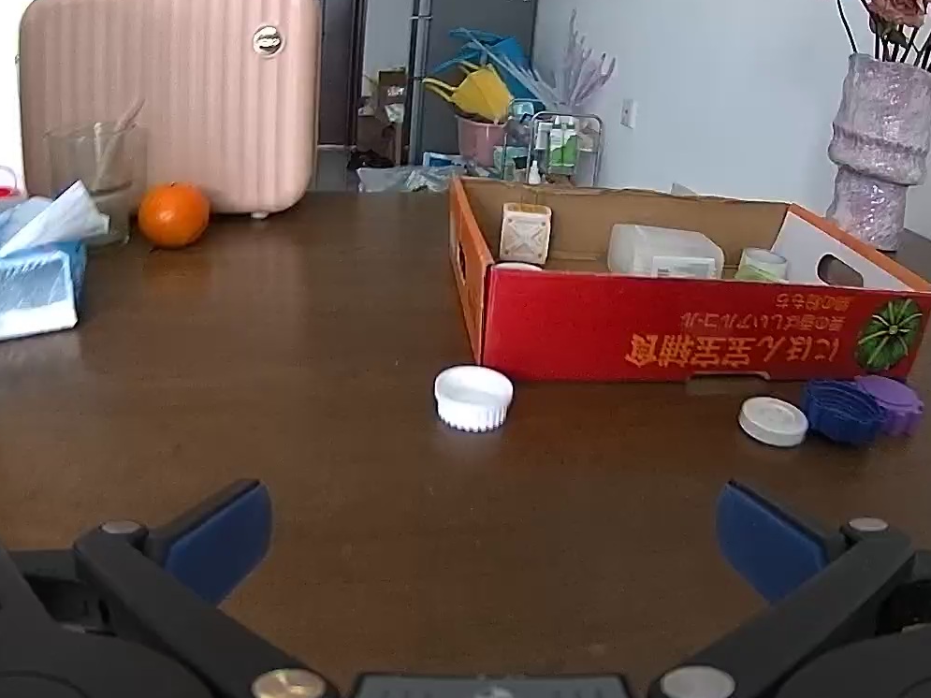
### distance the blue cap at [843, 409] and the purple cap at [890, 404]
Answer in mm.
44 mm

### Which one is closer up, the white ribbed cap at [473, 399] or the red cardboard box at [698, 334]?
the white ribbed cap

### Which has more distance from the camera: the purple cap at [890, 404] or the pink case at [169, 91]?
the pink case

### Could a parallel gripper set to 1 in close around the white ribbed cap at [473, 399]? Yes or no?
no

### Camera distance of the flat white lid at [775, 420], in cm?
36.8 cm

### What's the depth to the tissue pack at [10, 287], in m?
0.373 m

